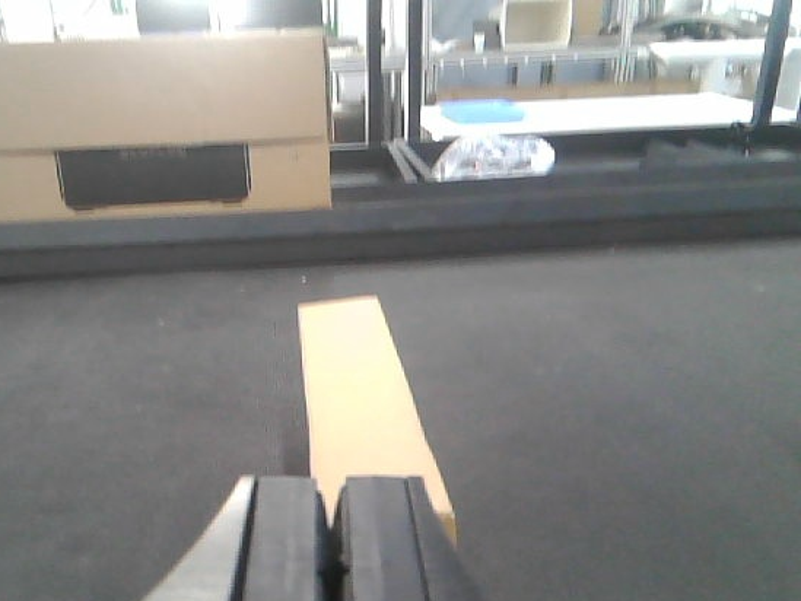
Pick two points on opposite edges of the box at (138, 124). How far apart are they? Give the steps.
Real size ≈ 20.9 cm
Edges: (135, 40), (143, 215)
Size in the image = sqrt((143 - 135)^2 + (215 - 40)^2) = 175 px
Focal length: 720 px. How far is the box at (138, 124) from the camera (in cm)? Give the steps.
Depth = focal length * real size / size in the image = 720 * 20.9 / 175 = 86.0 cm
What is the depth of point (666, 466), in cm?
53.8
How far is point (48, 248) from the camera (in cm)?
91.8
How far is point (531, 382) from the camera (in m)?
0.656
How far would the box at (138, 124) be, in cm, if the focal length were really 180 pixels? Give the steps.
Depth = focal length * real size / size in the image = 180 * 20.9 / 175 = 21.5 cm
